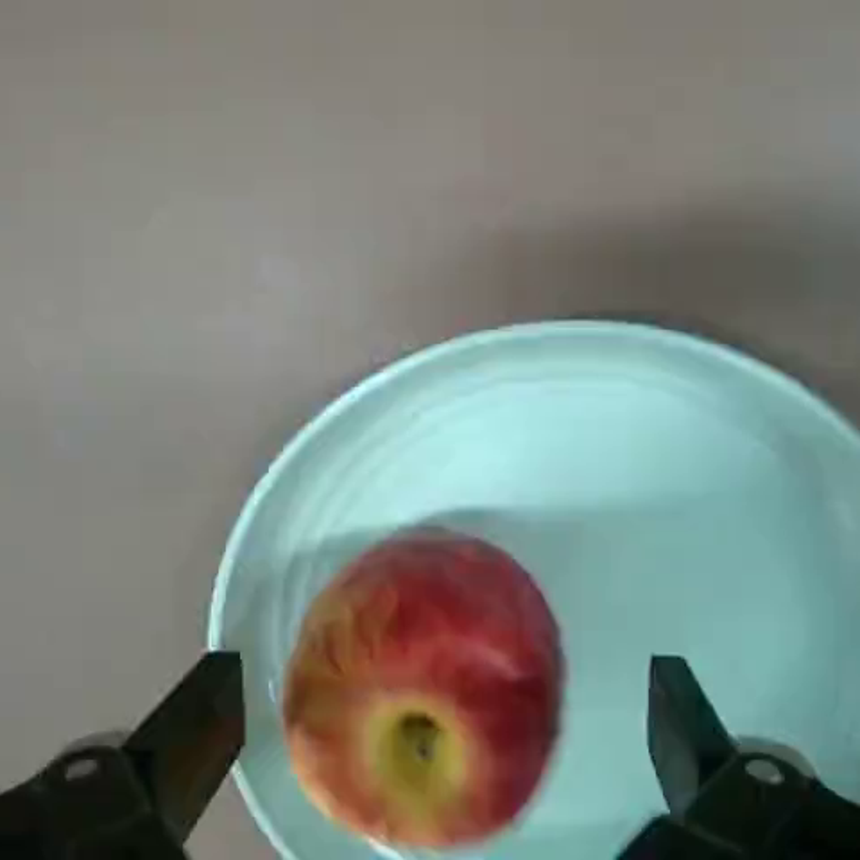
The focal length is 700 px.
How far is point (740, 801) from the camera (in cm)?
9.0
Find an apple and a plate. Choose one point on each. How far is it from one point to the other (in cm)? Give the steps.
Apple: pixel (425, 676), depth ≈ 14.7 cm
Plate: pixel (696, 511), depth ≈ 19.4 cm
Gap in the image plane ≈ 7.8 cm
Depth gap = 19.4 - 14.7 = 4.7 cm
Distance = sqrt(gap in the image plane^2 + depth gap^2) = sqrt(7.8^2 + 4.7^2) = 9.1 cm
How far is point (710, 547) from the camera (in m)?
0.20
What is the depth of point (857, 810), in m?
0.10
